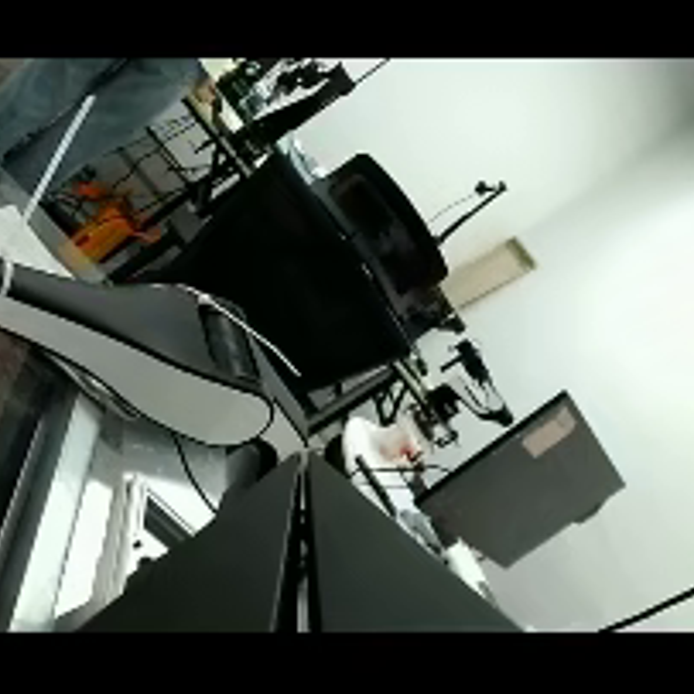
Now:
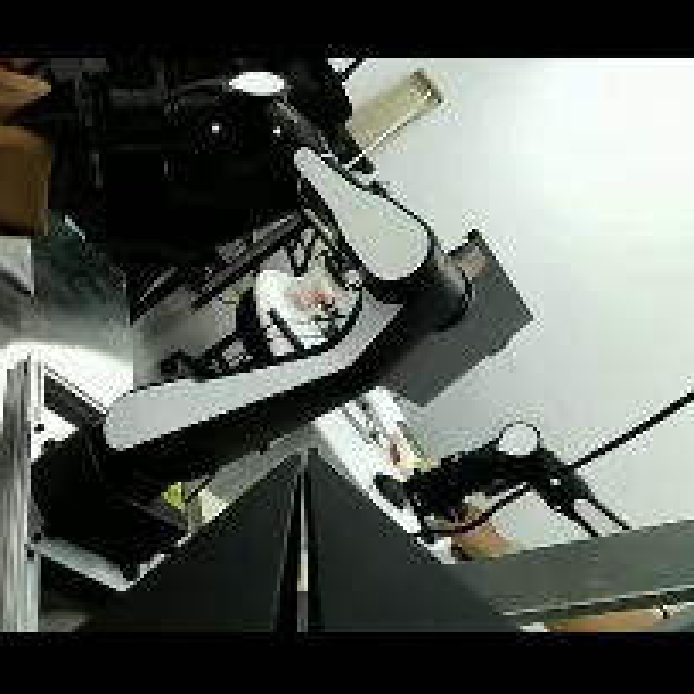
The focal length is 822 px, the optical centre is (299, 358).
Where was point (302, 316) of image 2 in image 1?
[388, 465]
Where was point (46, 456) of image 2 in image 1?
[140, 571]
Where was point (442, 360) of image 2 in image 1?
[528, 521]
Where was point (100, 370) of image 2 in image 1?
[194, 499]
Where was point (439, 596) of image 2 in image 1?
on the gripper
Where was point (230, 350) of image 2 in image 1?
hidden
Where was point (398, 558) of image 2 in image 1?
on the gripper
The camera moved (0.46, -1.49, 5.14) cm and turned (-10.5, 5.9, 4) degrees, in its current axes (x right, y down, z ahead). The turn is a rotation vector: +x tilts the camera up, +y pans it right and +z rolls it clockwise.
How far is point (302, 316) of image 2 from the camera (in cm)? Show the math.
Match in image 1: (388, 465)
Lens distortion: small
Corrected for the turn = (388, 465) rotated by (10.5, -5.9, -4) degrees = (304, 310)
Shift in y = 310 - 316 = -6 px, too small to triangulate
Estimated depth ≈ 205.7 cm
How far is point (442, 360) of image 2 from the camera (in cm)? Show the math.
Match in image 1: (528, 521)
Lens distortion: small
Corrected for the turn = (528, 521) rotated by (10.5, -5.9, -4) degrees = (441, 354)
Shift in y = 354 - 360 = -6 px, too small to triangulate
Estimated depth ≈ 212.8 cm
